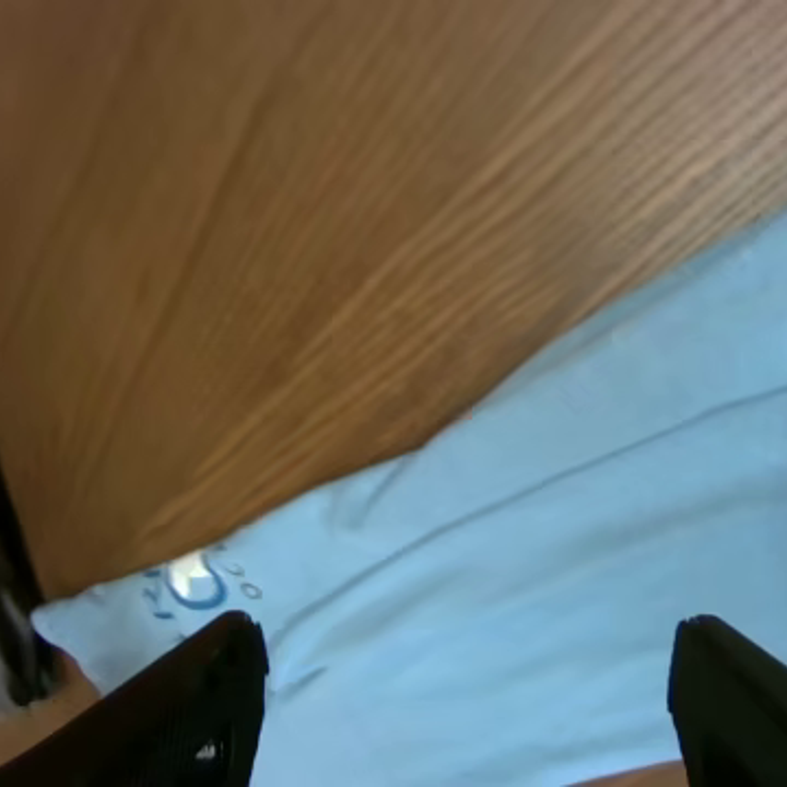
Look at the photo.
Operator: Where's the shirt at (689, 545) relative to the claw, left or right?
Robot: Right, as far as I can tell.
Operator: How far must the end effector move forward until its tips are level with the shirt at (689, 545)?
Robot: Around 7.0 inches to go.
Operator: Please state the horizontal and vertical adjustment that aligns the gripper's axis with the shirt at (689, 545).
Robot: It's 3.8 inches to the right and 4.6 inches down in the gripper's frame.
